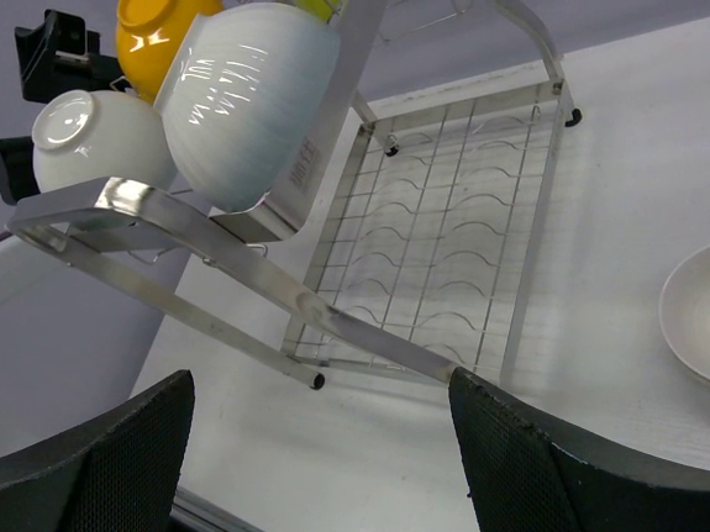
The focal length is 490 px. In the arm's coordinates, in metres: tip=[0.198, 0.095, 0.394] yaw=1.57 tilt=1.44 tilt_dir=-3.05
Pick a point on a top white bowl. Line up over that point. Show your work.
Top white bowl: at (685, 296)
Where the gripper would land: (587, 507)
Gap right in the image ≈ 0.120 m
Gap up in the image ≈ 0.138 m
Image right, in the arm's axes = (cos(yaw), sin(yaw)) = (cos(1.57), sin(1.57)) = (0.001, 1.000)
Image up, in the arm's axes = (-sin(yaw), cos(yaw)) = (-1.000, 0.001)
Move = gap right * image right + gap up * image up = 0.120 * (0.001, 1.000) + 0.138 * (-1.000, 0.001) = (-0.138, 0.120) m
Target = tip + move = (0.198, 0.095) + (-0.138, 0.120) = (0.060, 0.215) m
Distance to move = sqrt((-0.138)^2 + 0.120^2) = 0.183 m
Lined up already (within 0.02 m)? 0.183 >= 0.02, so no
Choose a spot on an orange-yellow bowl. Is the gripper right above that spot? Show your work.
Orange-yellow bowl: at (151, 25)
Where the gripper would land: (587, 507)
Gap right in the image ≈ -0.157 m
Gap up in the image ≈ 0.321 m
Image right, in the arm's axes = (cos(yaw), sin(yaw)) = (cos(1.57), sin(1.57)) = (0.001, 1.000)
Image up, in the arm's axes = (-sin(yaw), cos(yaw)) = (-1.000, 0.001)
Move = gap right * image right + gap up * image up = -0.157 * (0.001, 1.000) + 0.321 * (-1.000, 0.001) = (-0.321, -0.157) m
Target = tip + move = (0.198, 0.095) + (-0.321, -0.157) = (-0.123, -0.062) m
Distance to move = sqrt((-0.321)^2 + (-0.157)^2) = 0.357 m
Lined up (within 0.02 m)? 0.357 >= 0.02, so no
